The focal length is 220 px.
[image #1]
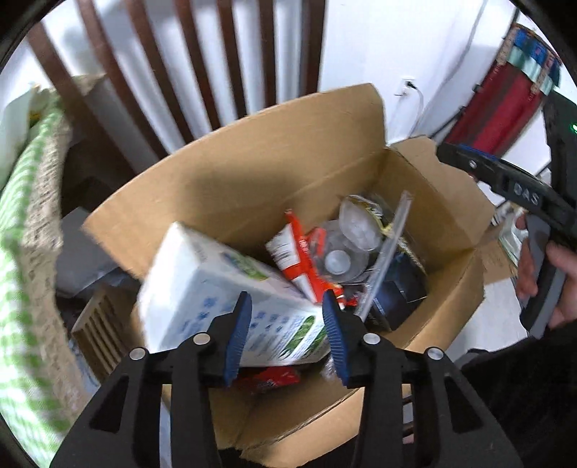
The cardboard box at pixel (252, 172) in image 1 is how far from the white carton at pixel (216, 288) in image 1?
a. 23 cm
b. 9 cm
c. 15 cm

b.

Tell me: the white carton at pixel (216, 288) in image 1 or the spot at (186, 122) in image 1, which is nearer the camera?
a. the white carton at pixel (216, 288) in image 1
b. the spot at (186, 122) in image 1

a.

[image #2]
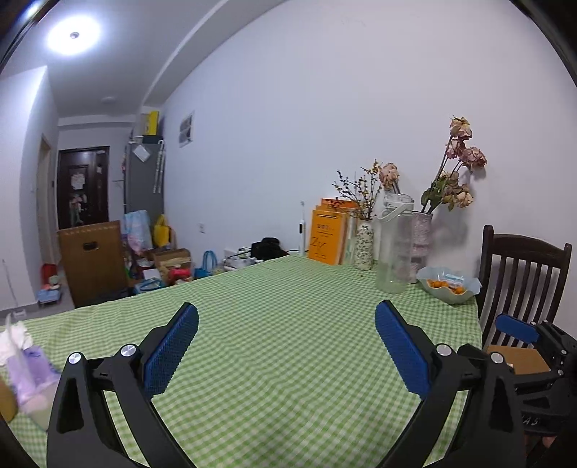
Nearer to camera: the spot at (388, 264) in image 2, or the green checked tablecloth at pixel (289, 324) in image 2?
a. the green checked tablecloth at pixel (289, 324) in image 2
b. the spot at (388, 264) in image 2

a.

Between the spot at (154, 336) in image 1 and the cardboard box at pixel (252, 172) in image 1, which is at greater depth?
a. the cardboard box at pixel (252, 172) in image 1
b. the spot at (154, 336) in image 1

a.

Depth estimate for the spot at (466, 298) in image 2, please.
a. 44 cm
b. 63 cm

a.

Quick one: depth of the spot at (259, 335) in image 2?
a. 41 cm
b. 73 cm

a.

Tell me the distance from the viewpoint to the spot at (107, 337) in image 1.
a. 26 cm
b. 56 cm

b.

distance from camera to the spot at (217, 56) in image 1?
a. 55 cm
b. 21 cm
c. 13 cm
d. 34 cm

b.

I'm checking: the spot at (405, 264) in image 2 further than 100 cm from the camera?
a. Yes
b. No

b.

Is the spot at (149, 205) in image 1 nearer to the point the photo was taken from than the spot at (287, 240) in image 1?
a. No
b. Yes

b.

